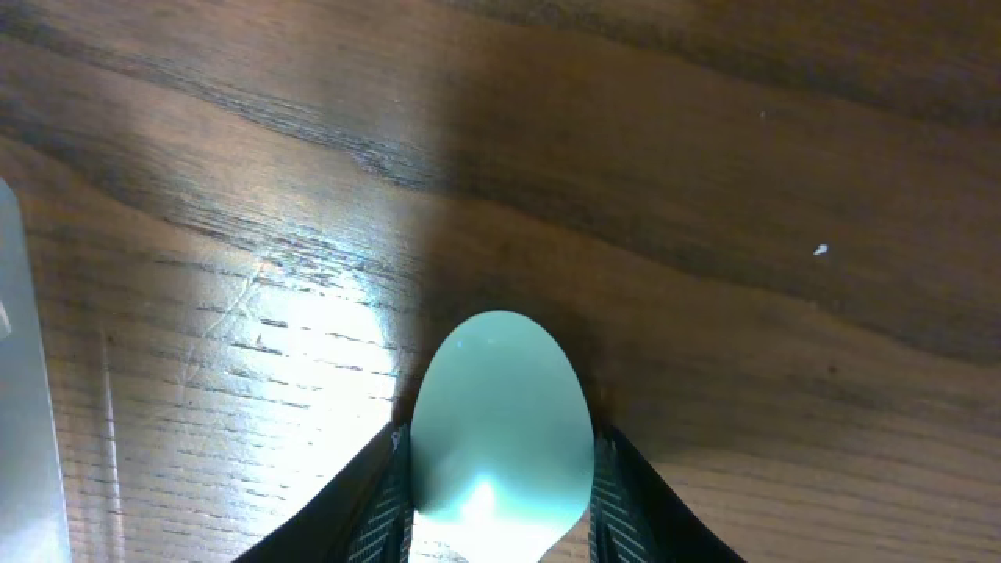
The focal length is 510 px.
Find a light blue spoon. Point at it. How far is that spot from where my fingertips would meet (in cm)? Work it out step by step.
Where the fingertips would meet: at (494, 465), depth ~ 9.5 cm
Light blue spoon: at (502, 437), depth ~ 8.6 cm
Forward = object depth - fingertip depth = 8.6 - 9.5 = -0.9 cm
Right of the fingertips ~ 0.1 cm
Down from the fingertips ~ -0.8 cm
Total distance = sqrt(forward**2 + right**2 + down**2) = sqrt((-0.9)**2 + 0.1**2 + (-0.8)**2) = 1.2 cm
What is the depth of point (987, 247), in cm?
8.2
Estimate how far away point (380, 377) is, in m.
0.092
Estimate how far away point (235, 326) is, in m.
0.088
